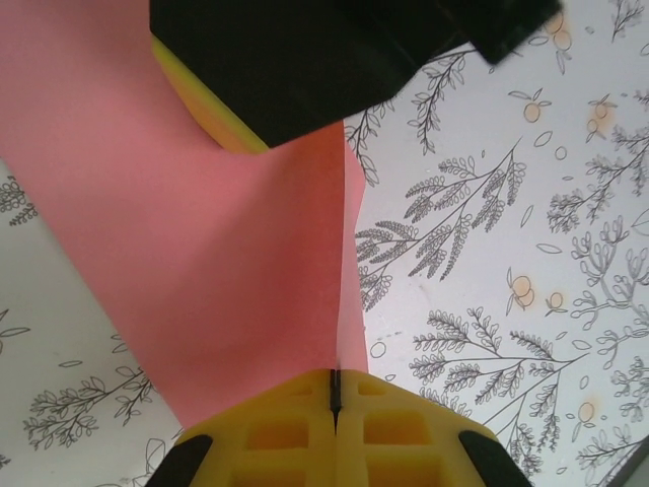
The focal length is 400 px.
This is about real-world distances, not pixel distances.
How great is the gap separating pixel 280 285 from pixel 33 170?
79 mm

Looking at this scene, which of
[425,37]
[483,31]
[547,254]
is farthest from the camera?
[547,254]

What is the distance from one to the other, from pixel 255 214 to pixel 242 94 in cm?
5.0

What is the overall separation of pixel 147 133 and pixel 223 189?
0.091 ft

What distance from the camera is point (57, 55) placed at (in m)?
0.112

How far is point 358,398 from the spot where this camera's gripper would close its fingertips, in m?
0.020

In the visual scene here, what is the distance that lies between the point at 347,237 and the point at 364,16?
0.080 m

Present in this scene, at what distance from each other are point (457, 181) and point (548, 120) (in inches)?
2.14

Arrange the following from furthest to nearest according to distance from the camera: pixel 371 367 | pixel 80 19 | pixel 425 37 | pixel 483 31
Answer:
pixel 371 367 → pixel 80 19 → pixel 425 37 → pixel 483 31

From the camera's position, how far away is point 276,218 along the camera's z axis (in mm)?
132

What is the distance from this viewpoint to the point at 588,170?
177 millimetres

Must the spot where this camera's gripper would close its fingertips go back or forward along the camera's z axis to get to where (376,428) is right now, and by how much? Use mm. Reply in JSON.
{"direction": "back", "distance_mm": 24}

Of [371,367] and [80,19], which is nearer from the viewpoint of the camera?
[80,19]

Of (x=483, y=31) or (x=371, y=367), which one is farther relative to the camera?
(x=371, y=367)

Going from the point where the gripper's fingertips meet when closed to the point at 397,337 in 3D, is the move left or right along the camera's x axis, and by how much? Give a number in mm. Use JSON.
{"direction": "right", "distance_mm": 24}

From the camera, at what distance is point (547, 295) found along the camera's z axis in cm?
17.0

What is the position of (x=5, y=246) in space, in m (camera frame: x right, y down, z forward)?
(-0.090, 0.001, 0.110)

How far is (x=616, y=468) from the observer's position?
18.5 cm

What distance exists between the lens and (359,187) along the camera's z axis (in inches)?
5.57

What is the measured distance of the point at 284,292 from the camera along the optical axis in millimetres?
133

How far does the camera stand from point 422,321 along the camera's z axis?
15.1 centimetres

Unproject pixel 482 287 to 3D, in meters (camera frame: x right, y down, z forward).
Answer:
(0.062, 0.018, 0.159)

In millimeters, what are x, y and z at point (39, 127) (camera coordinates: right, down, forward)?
(-82, -33, 110)

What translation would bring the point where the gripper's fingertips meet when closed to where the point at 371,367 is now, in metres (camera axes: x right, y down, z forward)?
(0.014, 0.011, 0.051)

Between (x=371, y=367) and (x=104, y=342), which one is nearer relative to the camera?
(x=104, y=342)

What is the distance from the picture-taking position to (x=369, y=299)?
14.4 cm
